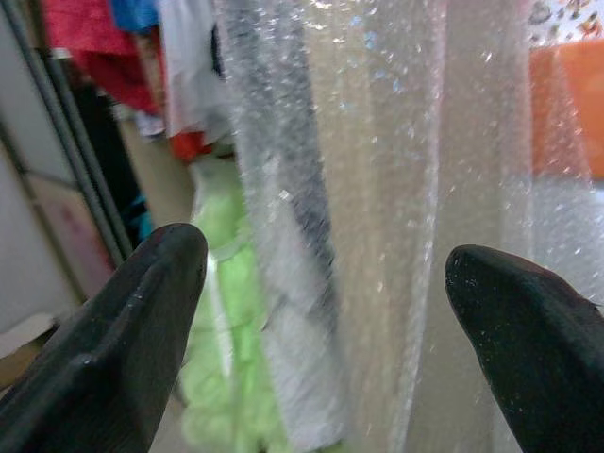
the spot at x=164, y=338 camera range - 0.074 metres
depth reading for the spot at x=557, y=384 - 0.062 metres
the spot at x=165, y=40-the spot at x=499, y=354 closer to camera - the spot at x=499, y=354
